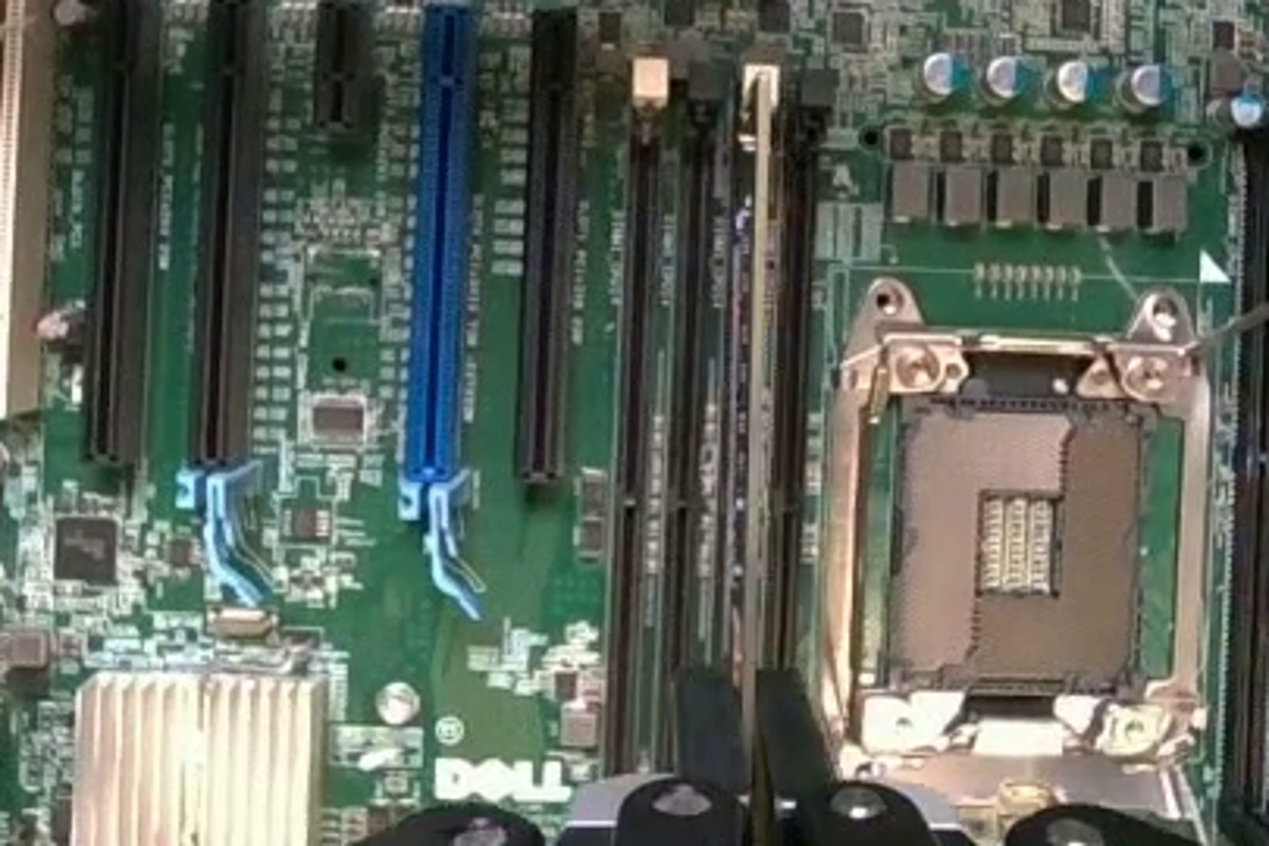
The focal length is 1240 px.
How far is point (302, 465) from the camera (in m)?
0.24
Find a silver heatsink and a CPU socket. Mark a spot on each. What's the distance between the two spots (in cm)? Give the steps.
Silver heatsink: pixel (195, 781), depth ≈ 23.2 cm
CPU socket: pixel (1013, 531), depth ≈ 24.5 cm
Difference in the image plane ≈ 16.5 cm
Depth difference = 24.5 − 23.2 = 1.3 cm
Distance = √(difference in the image plane² + depth difference²) = √(16.5² + 1.3²) = 16.6 cm
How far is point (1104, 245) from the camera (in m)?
0.25
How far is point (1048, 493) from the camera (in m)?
0.24
